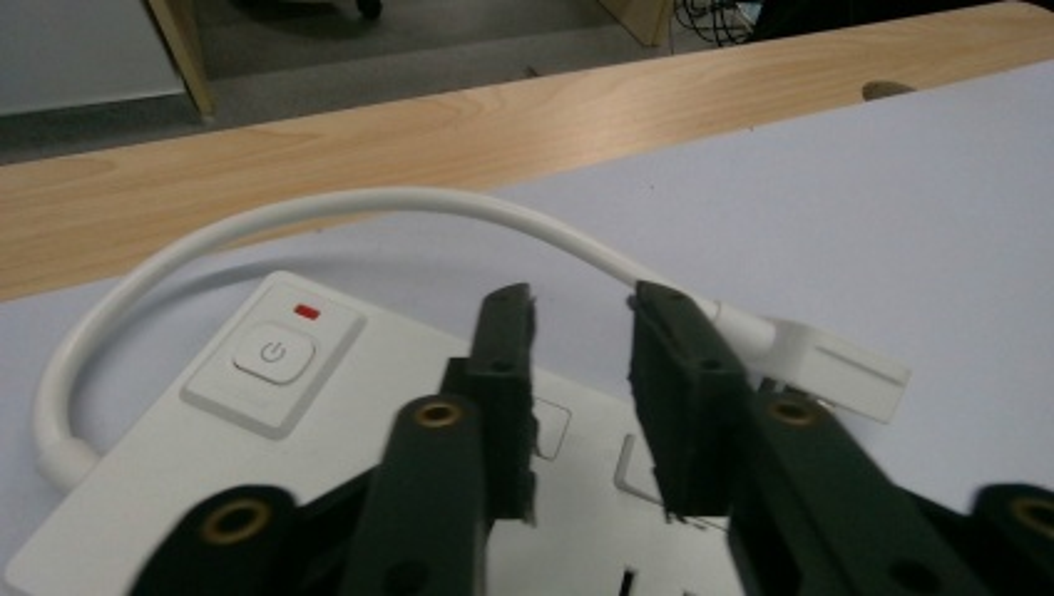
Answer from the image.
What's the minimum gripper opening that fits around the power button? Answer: Approximately 1.8 centimeters.
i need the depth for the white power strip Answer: Approximately 12.4 centimeters.
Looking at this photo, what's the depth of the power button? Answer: Approximately 13.3 centimeters.
